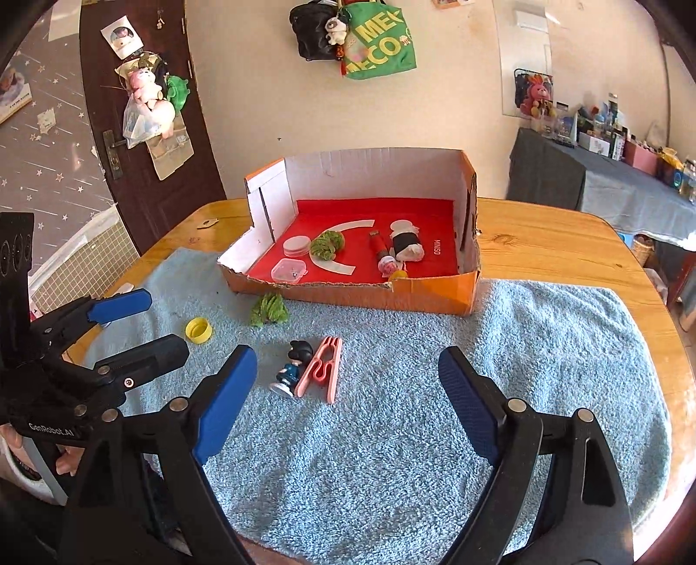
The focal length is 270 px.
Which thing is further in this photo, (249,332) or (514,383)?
(249,332)

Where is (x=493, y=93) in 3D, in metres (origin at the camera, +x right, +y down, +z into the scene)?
(0.679, -0.855, 0.860)

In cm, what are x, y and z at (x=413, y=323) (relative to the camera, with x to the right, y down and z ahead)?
(6.6, 3.9, 24.8)

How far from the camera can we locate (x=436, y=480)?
0.453 ft

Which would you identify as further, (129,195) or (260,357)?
(129,195)

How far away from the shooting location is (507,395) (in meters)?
0.172

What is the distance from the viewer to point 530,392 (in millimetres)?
162

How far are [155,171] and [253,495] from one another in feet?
6.011

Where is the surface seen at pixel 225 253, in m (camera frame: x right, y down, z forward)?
(-0.143, -0.035, 0.307)

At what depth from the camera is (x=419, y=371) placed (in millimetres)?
207

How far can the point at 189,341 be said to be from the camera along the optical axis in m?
0.269

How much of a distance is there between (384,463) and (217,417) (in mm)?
137

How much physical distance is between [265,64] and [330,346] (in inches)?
66.04

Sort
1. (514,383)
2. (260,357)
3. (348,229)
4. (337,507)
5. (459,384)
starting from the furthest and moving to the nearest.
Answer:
1. (348,229)
2. (260,357)
3. (514,383)
4. (337,507)
5. (459,384)

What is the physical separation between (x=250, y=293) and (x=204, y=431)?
0.867ft

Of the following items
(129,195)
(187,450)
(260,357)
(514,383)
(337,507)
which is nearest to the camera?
(187,450)

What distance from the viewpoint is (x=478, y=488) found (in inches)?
4.87

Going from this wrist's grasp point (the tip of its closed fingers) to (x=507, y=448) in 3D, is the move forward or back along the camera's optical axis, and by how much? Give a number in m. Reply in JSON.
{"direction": "back", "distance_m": 0.078}

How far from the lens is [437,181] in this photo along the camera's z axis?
1.168 ft

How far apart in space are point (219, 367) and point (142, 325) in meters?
0.176

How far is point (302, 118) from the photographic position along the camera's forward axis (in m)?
1.339

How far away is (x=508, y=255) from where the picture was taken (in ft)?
1.002

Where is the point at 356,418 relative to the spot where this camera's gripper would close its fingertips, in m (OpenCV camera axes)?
(0.009, 0.066, 0.056)

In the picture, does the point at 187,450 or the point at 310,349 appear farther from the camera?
the point at 310,349

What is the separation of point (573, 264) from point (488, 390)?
13.23 inches

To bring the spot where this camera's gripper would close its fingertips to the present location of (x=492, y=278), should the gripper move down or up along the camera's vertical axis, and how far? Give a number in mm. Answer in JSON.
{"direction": "up", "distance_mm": 40}

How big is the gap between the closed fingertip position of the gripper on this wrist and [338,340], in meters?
0.105
